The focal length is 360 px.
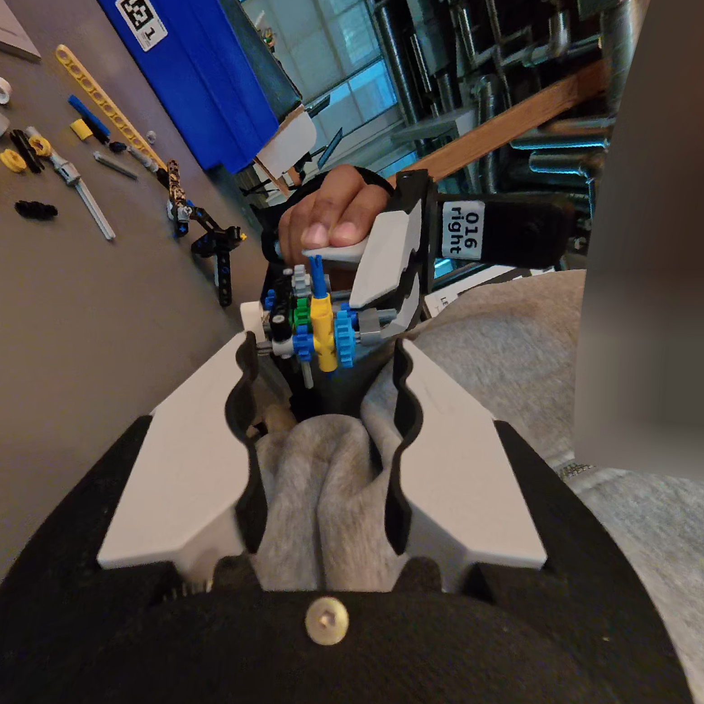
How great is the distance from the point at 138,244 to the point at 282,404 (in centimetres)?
16.6

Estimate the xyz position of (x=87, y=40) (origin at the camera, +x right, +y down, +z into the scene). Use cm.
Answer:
(-20.5, -23.8, 28.4)

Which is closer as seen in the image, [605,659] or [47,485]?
[605,659]

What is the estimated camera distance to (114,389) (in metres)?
0.137

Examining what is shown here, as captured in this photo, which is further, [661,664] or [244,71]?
[244,71]

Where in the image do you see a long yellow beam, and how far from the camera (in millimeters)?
[100, 98], 244 millimeters

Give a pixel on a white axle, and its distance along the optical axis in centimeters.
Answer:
(86, 202), 17.6 centimeters

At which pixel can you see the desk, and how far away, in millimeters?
(39, 338), 117 millimeters

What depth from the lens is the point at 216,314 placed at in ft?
0.870

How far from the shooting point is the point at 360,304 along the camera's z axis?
14.9 centimetres

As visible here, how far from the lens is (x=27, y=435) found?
0.098 m

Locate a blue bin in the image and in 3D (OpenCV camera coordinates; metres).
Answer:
(189, 56), at (-0.165, -0.296, 0.376)

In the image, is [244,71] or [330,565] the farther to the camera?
[244,71]

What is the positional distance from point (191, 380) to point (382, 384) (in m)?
0.211

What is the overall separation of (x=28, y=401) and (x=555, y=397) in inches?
9.84

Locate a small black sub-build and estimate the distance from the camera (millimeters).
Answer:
(213,239), 247 millimeters

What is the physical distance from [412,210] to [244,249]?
305mm

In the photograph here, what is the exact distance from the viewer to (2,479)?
8.7 centimetres

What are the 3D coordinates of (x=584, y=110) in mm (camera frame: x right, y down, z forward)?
(1689, -1761, 2892)

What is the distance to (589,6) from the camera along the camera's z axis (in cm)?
221.0

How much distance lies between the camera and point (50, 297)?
5.10 inches

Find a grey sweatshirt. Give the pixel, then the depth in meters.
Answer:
[330, 479], 0.195 meters

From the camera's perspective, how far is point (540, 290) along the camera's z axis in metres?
0.309
